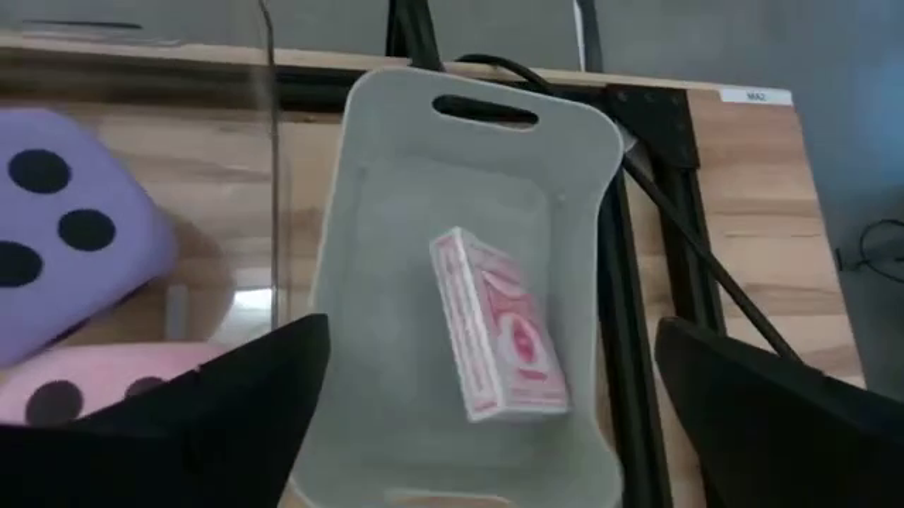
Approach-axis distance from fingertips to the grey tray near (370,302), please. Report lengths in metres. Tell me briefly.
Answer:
Approx. 0.142 meters.
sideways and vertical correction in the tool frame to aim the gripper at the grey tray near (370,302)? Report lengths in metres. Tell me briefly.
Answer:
Shift 0.059 meters to the left and 0.062 meters down.
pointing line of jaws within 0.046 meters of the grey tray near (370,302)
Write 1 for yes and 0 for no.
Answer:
0
